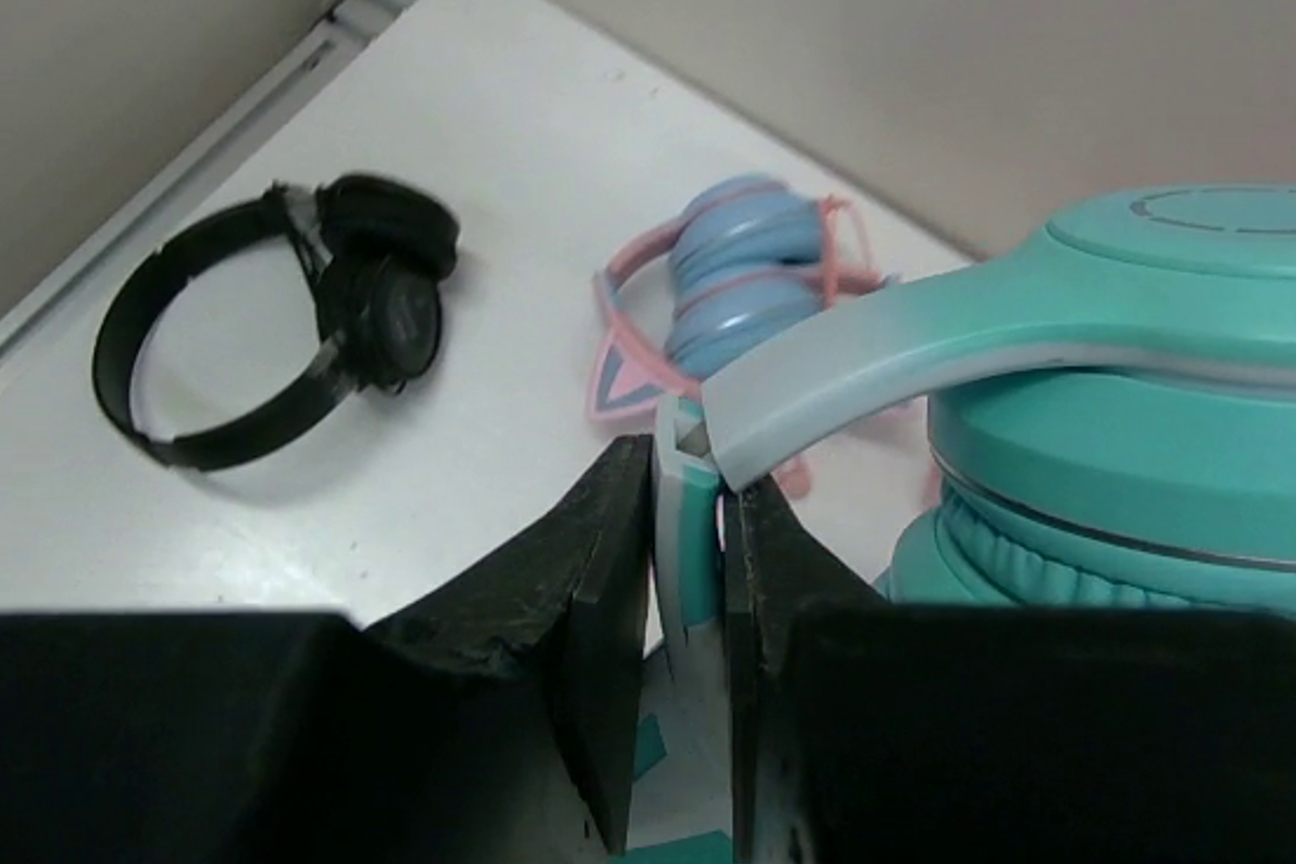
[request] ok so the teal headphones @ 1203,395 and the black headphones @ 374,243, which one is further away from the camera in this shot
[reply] the black headphones
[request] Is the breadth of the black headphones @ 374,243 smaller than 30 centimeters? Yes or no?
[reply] yes
